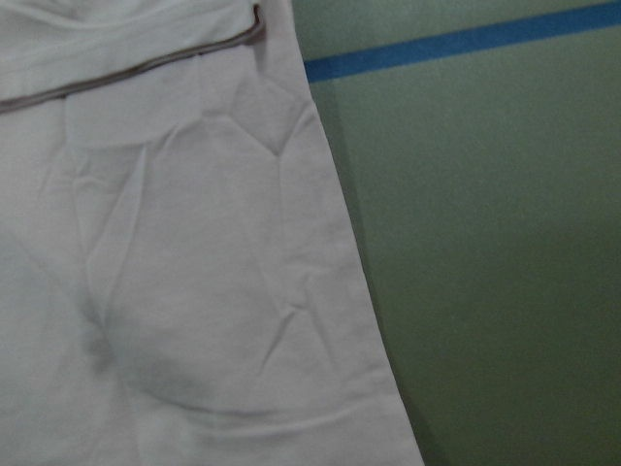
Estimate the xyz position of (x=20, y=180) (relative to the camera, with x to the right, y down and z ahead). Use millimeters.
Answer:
(-132, -23, 203)

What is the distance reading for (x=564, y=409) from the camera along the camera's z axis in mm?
167

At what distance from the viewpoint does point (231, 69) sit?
0.190 meters

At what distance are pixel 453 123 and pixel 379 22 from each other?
0.173 ft

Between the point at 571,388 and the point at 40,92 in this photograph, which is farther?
the point at 40,92

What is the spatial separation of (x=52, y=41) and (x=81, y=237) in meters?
0.092

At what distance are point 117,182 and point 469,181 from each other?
0.148 m

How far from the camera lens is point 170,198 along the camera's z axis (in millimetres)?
193

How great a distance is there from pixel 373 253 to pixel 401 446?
0.075 metres

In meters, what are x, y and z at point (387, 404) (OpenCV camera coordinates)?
(0.030, 0.068, 0.175)

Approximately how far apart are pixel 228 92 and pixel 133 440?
0.150 meters

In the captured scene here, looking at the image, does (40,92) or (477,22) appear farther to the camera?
(40,92)

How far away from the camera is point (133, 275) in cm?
19.2

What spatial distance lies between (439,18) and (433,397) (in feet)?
0.498

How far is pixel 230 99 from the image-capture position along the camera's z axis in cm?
19.0

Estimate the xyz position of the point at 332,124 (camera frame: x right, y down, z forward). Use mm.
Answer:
(9, -44, 186)

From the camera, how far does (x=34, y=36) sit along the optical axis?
0.207 metres

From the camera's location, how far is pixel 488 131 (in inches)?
7.01

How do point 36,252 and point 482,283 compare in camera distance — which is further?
point 36,252

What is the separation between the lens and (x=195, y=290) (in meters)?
0.189

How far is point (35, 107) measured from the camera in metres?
0.205
